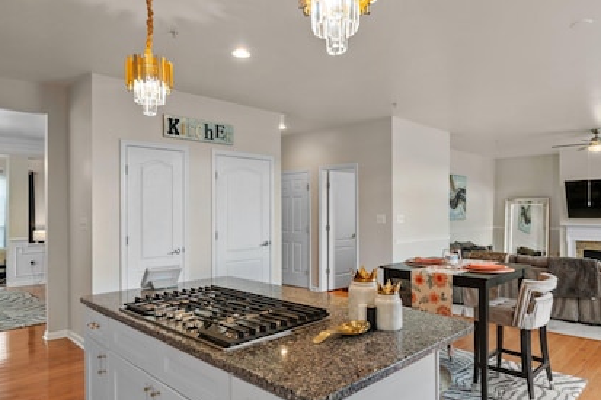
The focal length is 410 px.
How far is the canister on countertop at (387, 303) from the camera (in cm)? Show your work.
Edge pixels: (388, 281), (390, 331)
True size ≈ 20.0 cm
Size in the image = √((390 − 388)² + (331 − 281)²) = 50 px
Distance = focal length × true size / size in the image = 410 × 20.0 / 50 = 164.0 cm
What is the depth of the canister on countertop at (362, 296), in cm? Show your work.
Edge pixels: (362, 266), (361, 320)
True size ≈ 21.7 cm
Size in the image = √((362 − 361)² + (320 − 266)²) = 54 px
Distance = focal length × true size / size in the image = 410 × 21.7 / 54 = 164.8 cm
